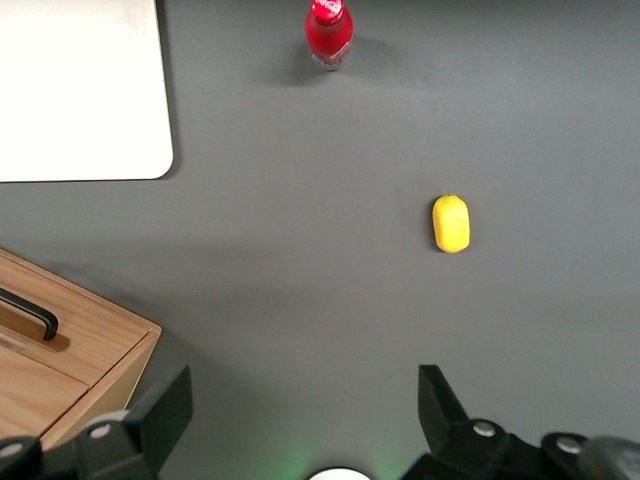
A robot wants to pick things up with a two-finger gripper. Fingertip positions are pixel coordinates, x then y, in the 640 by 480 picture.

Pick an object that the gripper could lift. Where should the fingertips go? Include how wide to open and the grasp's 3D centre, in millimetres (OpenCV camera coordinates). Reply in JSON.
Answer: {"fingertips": [[421, 222], [473, 224]], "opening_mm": 75, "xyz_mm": [176, -25, 552]}

